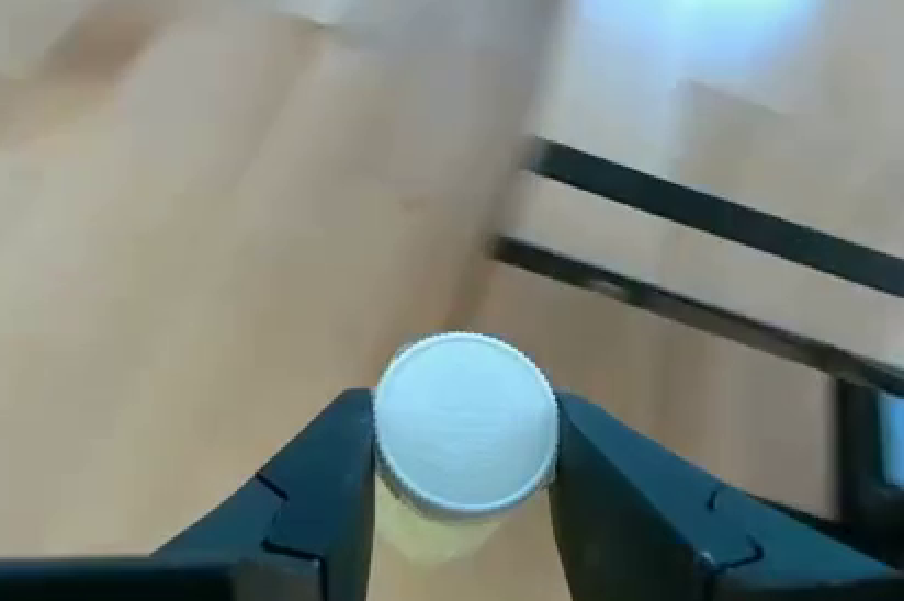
**Teleop here, how wide is the white cap at pixel <466, 398> so I can set the jaws? Tell me briefly.**
25 millimeters or so.

